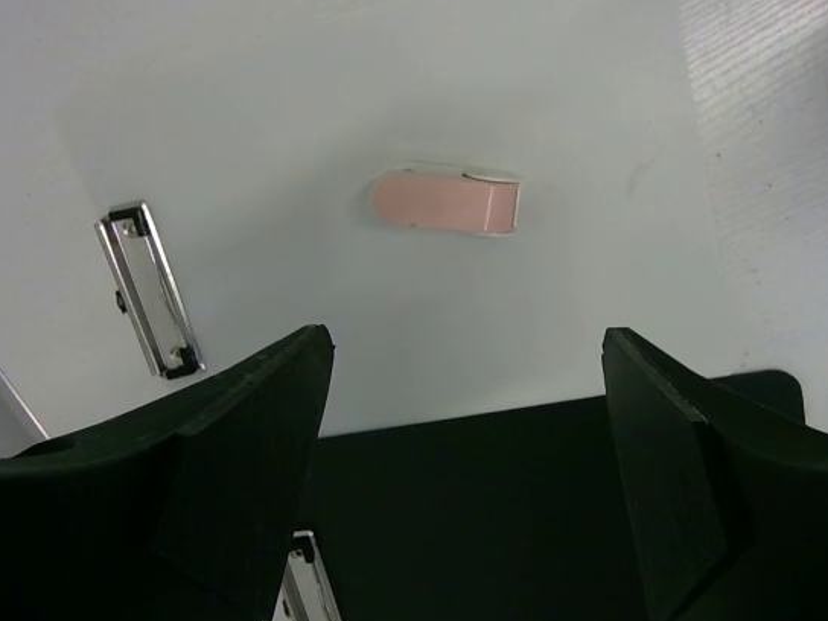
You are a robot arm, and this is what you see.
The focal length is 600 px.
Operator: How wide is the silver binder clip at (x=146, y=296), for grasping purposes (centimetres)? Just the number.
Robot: 3.2
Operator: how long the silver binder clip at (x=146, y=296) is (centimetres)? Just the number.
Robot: 9.4
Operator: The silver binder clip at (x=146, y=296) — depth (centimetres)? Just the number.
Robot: 31.9
